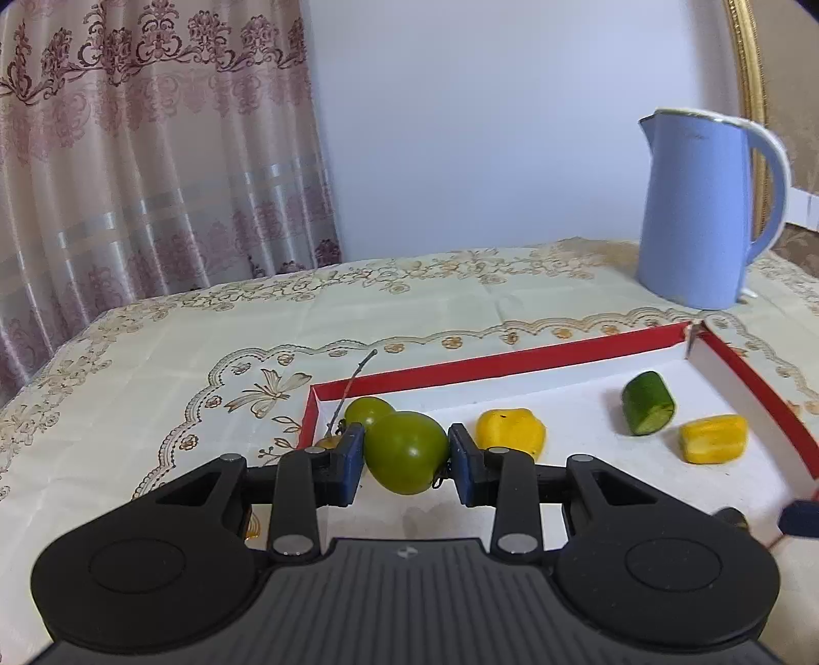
The blue kettle @ x=697, y=248, as compared with the green round fruit @ x=405, y=446, is found further to the right in the image.
Looking at the image, the blue kettle @ x=697, y=248 is positioned relative to the green round fruit @ x=405, y=446 in this vertical direction: up.
the blue kettle @ x=697, y=248 is the destination; in depth from the camera, the green round fruit @ x=405, y=446 goes farther
